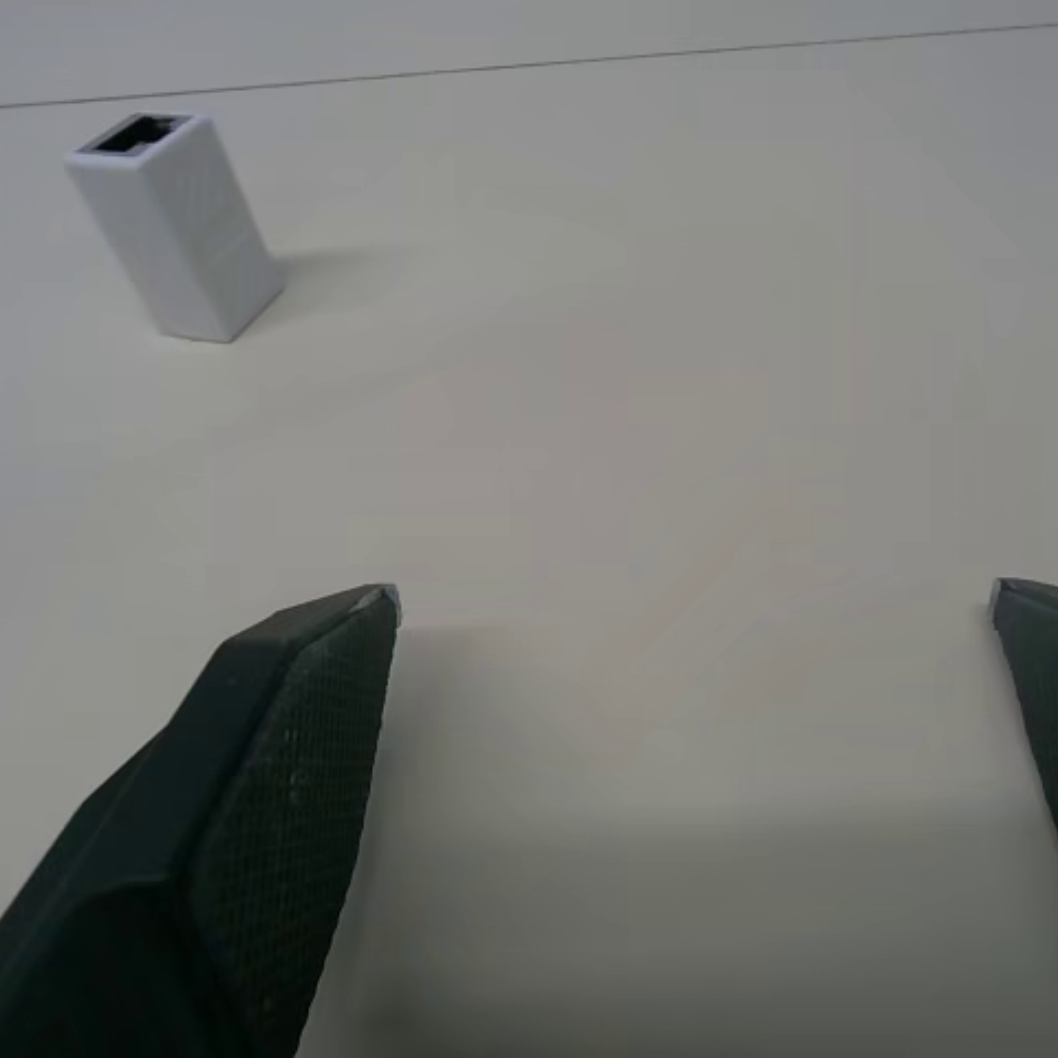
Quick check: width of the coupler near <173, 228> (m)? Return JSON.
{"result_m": 0.02}
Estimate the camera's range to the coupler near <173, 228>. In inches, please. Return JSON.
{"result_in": 5}
